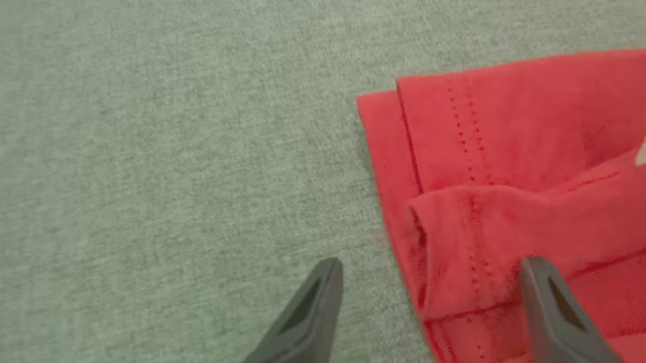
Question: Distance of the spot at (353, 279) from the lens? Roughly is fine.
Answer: about 11 cm

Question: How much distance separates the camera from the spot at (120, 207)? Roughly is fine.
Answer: about 14 cm

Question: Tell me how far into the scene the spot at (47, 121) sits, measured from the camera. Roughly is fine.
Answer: about 16 cm

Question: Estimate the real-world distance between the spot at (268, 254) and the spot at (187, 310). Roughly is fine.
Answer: about 2 cm

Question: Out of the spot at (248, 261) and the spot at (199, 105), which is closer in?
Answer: the spot at (248, 261)

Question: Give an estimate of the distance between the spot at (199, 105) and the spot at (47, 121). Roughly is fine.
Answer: about 5 cm

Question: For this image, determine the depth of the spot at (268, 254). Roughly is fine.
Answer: about 12 cm

